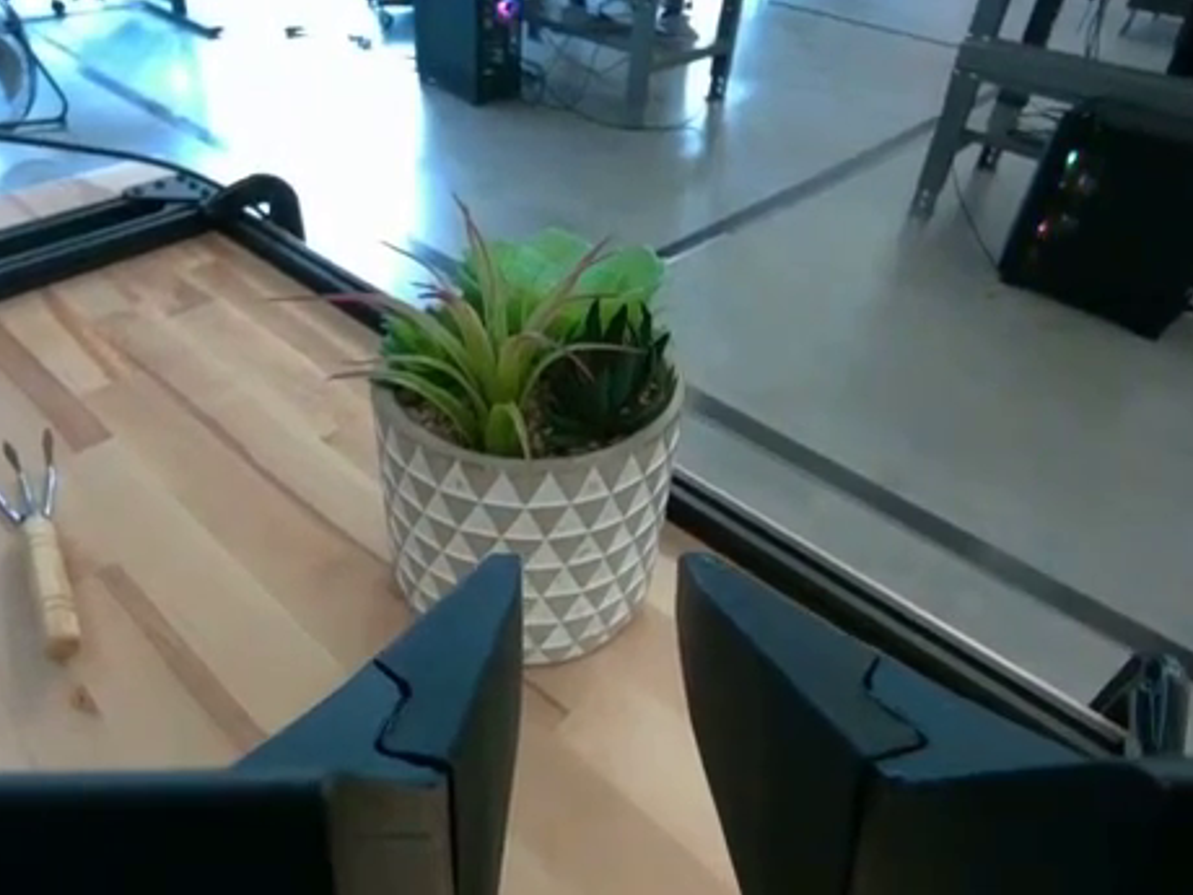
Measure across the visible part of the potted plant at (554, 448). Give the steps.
Real size ~ 12.3 cm
Edge pixels: (374, 411), (671, 473)
Size in the image = sqrt((671 - 374)**2 + (473 - 411)**2) = 303 px
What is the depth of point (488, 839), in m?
0.079
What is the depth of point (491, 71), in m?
3.339
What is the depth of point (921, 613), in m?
0.402
